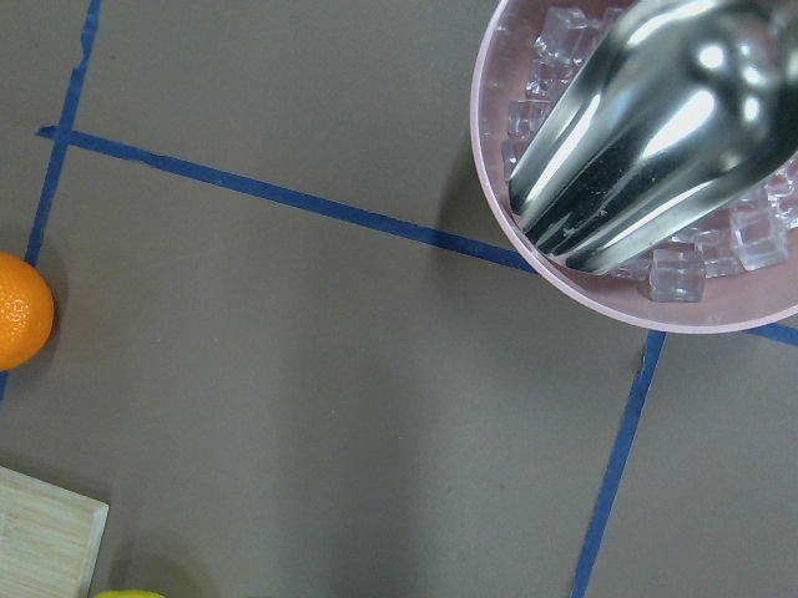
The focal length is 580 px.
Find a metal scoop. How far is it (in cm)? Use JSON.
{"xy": [677, 117], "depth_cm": 26.7}
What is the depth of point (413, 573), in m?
0.371
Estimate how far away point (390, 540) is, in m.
0.372
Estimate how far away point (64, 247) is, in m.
0.387
